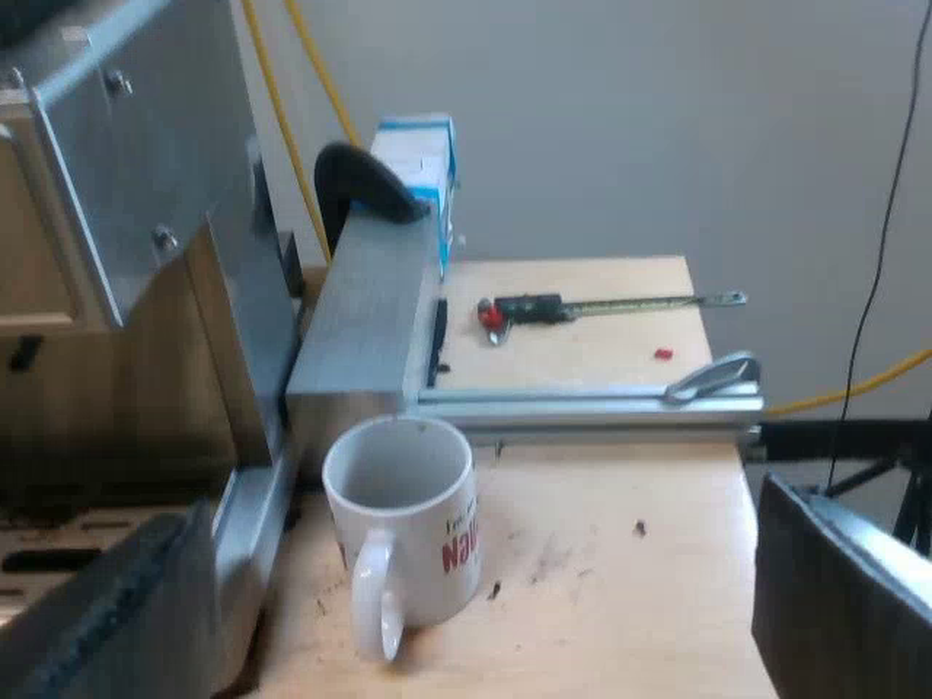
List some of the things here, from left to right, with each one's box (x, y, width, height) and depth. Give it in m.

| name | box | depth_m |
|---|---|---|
| silver espresso machine | [0, 0, 299, 689] | 0.513 |
| white mug | [322, 416, 159, 245] | 0.545 |
| blue and white box | [370, 114, 86, 164] | 0.923 |
| small red piece | [478, 304, 27, 28] | 0.761 |

